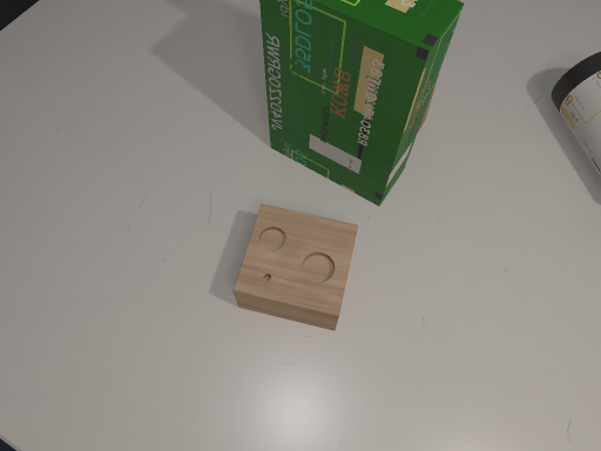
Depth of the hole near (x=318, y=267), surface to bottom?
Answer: 0.5 centimeters
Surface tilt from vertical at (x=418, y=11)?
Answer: 90°
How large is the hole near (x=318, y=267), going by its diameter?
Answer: 2.0 centimeters
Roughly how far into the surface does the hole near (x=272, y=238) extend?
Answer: 0.4 centimeters
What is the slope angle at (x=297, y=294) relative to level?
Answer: 0°
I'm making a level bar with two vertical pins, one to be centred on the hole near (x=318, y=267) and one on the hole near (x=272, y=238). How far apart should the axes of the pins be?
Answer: 3.4 centimeters
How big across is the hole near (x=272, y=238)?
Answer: 1.7 centimeters
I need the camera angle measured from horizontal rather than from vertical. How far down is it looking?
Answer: 62°
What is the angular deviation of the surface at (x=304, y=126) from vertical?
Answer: 0°
